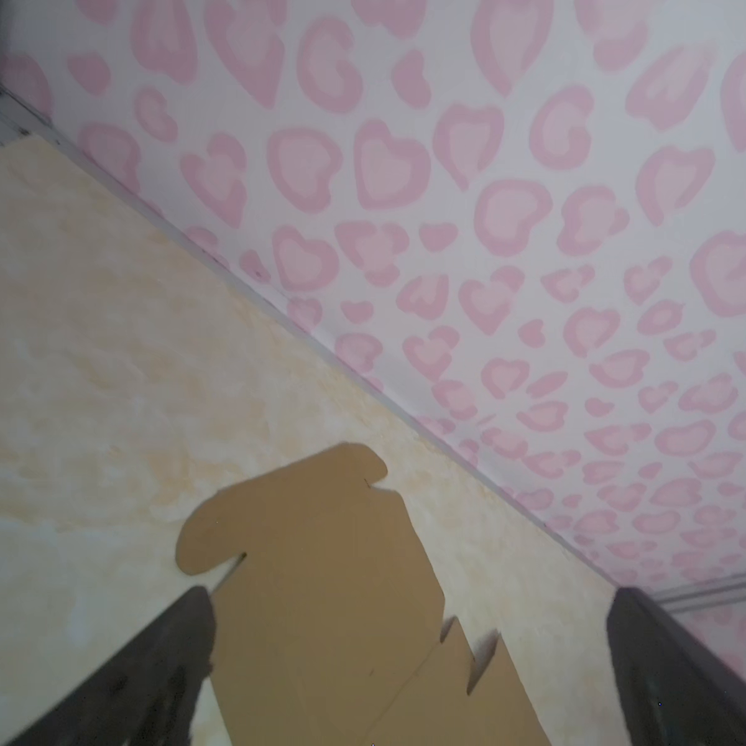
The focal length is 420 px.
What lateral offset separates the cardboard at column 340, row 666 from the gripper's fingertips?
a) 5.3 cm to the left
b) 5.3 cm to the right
a)
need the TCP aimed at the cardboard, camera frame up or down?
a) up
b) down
b)
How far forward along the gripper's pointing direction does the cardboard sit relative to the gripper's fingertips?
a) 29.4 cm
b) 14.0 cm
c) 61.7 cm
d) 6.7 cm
b)
